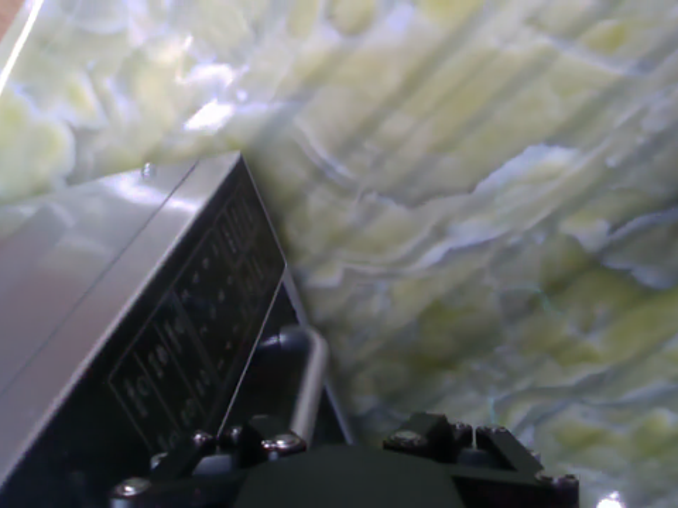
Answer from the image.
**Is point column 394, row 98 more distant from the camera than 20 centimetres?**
Yes.

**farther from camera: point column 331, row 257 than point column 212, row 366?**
Yes.

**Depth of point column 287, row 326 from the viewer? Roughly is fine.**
38 centimetres.

